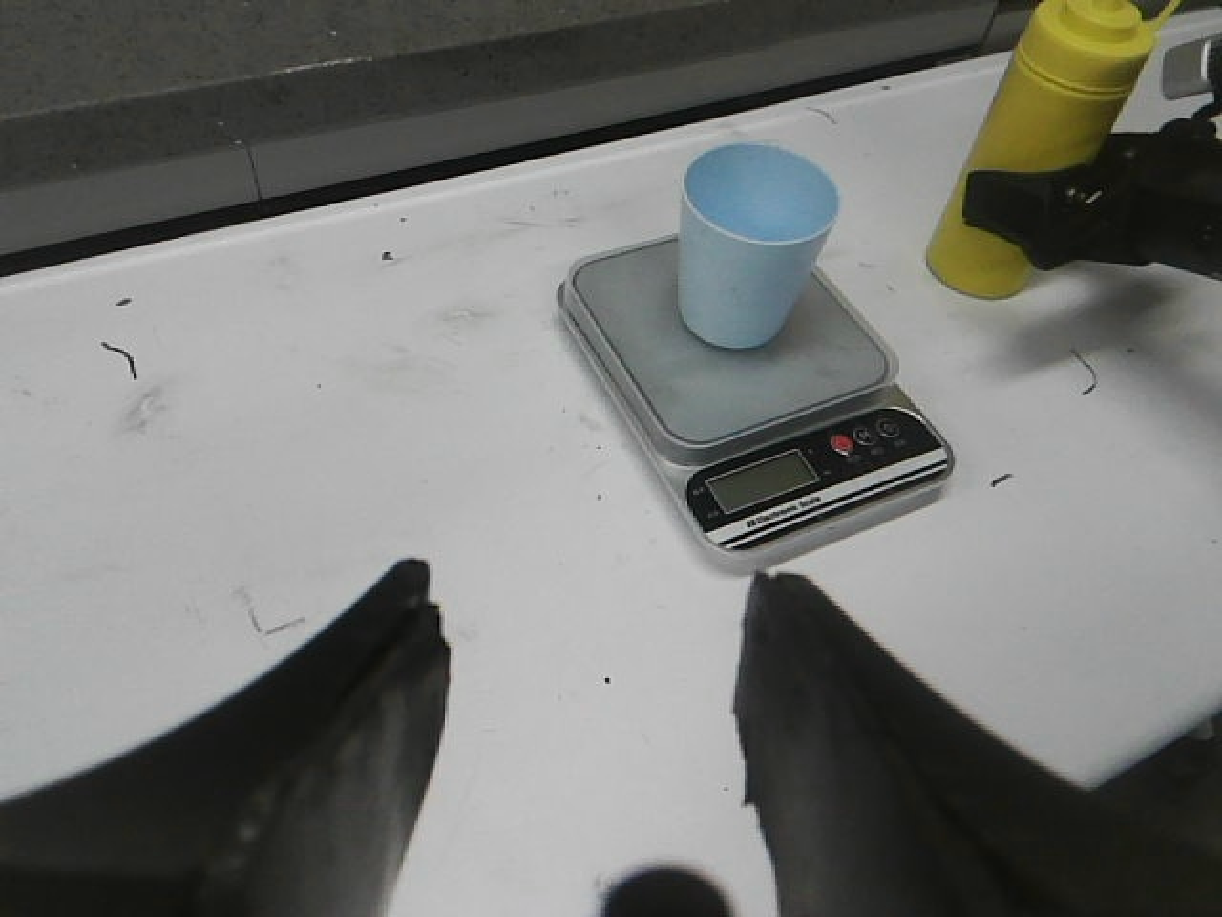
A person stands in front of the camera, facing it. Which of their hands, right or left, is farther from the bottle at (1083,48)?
Right.
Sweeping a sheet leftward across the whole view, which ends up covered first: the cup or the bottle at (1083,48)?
The bottle.
